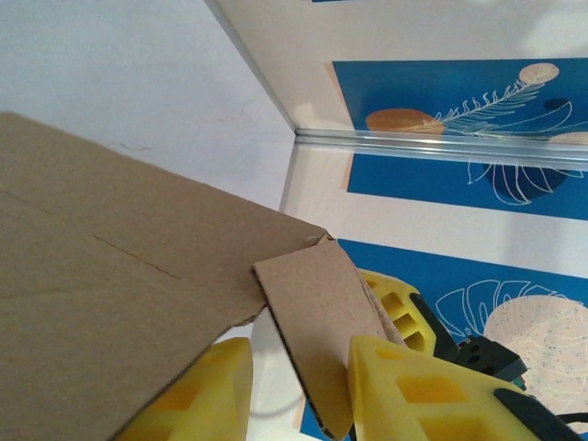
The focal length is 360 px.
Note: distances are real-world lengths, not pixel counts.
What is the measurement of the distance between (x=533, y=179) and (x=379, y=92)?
368 millimetres

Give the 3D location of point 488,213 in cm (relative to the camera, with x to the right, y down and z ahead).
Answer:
(40.0, -1.3, 74.1)

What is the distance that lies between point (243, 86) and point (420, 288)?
523mm

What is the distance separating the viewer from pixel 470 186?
763mm

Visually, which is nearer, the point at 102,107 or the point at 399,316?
the point at 399,316

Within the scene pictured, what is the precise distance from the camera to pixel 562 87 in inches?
21.49

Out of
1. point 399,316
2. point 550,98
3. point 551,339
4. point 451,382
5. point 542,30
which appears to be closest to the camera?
point 451,382

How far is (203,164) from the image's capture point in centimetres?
51.8

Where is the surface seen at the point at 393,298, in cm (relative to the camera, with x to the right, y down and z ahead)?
(5.5, 4.4, 20.2)

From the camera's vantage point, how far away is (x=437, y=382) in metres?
0.070

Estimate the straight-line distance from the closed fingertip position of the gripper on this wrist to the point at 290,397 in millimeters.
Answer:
762

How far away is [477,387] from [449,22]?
52.5cm

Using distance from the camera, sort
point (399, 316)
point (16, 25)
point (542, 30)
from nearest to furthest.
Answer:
point (399, 316) → point (16, 25) → point (542, 30)

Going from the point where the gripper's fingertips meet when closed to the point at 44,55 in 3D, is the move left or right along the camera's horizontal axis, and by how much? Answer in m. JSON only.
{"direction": "left", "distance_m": 0.206}

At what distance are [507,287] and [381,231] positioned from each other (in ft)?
0.875

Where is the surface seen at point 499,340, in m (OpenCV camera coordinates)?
(0.392, 0.230, 0.685)

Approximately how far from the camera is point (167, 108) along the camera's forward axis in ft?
1.421

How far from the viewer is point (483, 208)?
0.745 meters

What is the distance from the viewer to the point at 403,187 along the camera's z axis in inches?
31.73

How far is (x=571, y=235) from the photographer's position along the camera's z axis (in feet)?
2.252

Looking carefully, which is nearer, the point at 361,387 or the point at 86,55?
the point at 361,387

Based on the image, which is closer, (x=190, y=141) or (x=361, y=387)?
(x=361, y=387)

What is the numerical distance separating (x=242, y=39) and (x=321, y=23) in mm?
143

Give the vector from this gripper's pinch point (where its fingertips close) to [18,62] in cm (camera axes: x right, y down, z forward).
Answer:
(-21.4, -15.6, 18.2)

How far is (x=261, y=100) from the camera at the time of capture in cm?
65.4

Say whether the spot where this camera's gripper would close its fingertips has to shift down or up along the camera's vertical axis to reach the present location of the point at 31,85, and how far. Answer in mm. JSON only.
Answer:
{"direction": "up", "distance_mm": 142}

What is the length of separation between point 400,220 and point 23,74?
68.7 cm
